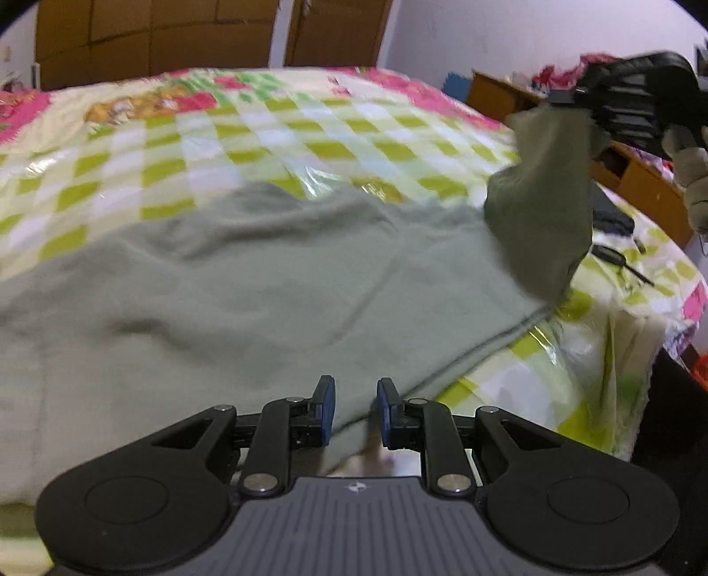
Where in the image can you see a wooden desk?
(641,181)

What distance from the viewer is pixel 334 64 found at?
2420 millimetres

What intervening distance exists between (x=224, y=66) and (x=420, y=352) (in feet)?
7.831

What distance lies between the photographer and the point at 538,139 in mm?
251

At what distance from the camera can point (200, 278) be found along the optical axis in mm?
200

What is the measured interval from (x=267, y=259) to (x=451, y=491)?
19.9 cm

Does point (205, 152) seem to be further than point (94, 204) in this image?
Yes

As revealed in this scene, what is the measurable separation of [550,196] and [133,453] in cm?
33.0

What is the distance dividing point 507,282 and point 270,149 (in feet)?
1.069

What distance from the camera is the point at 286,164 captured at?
1.127 ft

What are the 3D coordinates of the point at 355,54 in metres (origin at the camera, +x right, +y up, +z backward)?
(0.008, 2.346, -2.417)

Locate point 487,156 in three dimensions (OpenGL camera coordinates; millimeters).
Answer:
(253, 285, -547)

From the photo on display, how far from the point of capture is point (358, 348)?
0.186 meters

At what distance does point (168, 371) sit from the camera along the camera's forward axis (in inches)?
6.23

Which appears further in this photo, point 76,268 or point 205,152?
point 205,152

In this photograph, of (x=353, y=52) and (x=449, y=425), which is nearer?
(x=449, y=425)

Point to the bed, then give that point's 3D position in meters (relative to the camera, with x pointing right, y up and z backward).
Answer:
[212,132], at (-0.209, 0.255, -0.404)

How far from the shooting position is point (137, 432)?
0.132 metres

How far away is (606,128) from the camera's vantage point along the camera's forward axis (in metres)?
0.204
